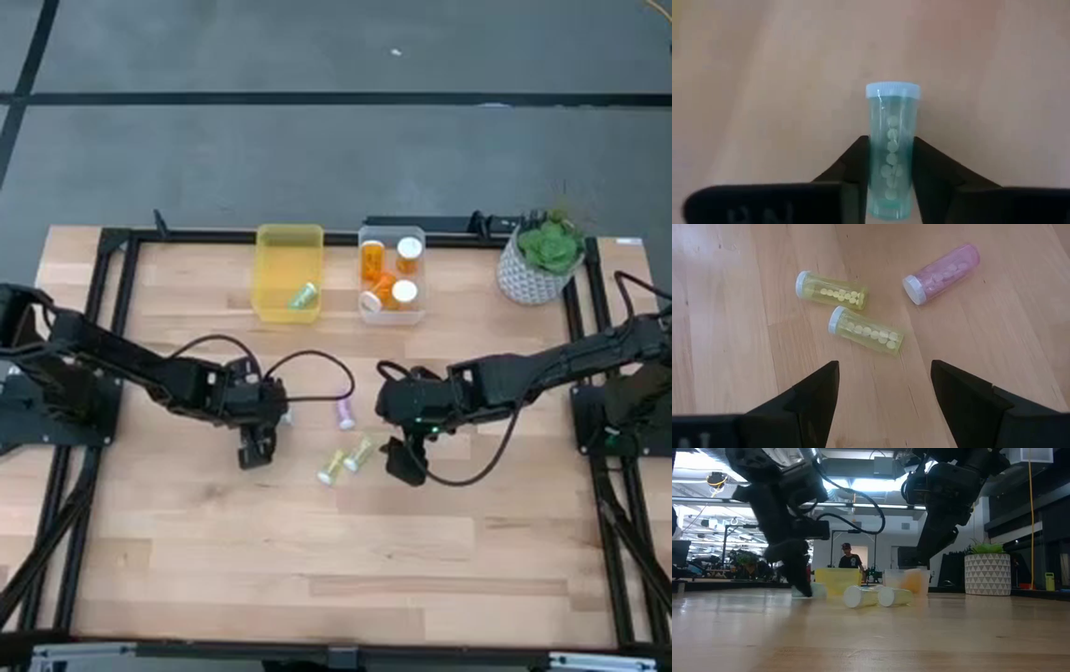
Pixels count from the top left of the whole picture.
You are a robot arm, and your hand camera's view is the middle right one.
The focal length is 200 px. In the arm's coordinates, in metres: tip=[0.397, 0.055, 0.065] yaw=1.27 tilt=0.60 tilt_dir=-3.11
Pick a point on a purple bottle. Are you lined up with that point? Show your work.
Purple bottle: pixel (942, 272)
Where the gripper would land, going straight down: (900, 373)
Error right in the picture ≈ 0.038 m
Error up in the picture ≈ 0.080 m
Picture right, in the arm's axes = (cos(yaw), sin(yaw)) = (cos(1.27), sin(1.27)) = (0.296, 0.955)
Picture up, in the arm's axes = (-sin(yaw), cos(yaw)) = (-0.955, 0.296)
Move = error right * picture right + error up * picture up = 0.038 * (0.296, 0.955) + 0.080 * (-0.955, 0.296) = (-0.065, 0.060) m
Goal = tip + move = (0.397, 0.055) + (-0.065, 0.060) = (0.332, 0.115) m
Length of the move = sqrt((-0.065)^2 + 0.060^2) = 0.088 m
Lined up (within 0.02 m)? 0.088 >= 0.02, so no
